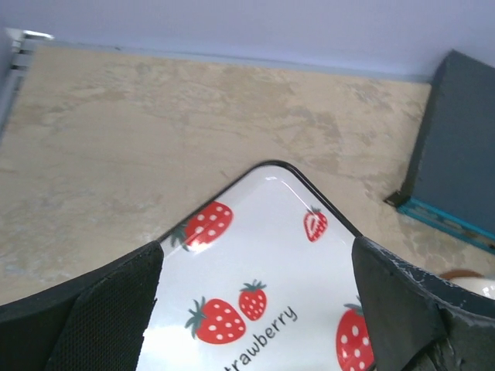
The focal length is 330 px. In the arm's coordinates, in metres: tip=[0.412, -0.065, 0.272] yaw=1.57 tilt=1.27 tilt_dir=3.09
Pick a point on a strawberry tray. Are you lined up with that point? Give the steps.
Strawberry tray: pixel (257, 312)
Going straight down, the gripper lands at: (238, 303)
Error right in the image ≈ 0.022 m
Error up in the image ≈ -0.009 m
Image right, in the arm's axes = (cos(yaw), sin(yaw)) = (cos(1.57), sin(1.57)) = (0.001, 1.000)
Image up, in the arm's axes = (-sin(yaw), cos(yaw)) = (-1.000, 0.001)
Move = error right · image right + error up · image up = 0.022 · (0.001, 1.000) + (-0.009) · (-1.000, 0.001) = (0.009, 0.022) m
Target = tip + move = (0.412, -0.065) + (0.009, 0.022) = (0.421, -0.043) m
Length of the move = √(0.009² + 0.022²) = 0.024 m
Lined up (within 0.02 m)? 0.024 ≥ 0.02, so no
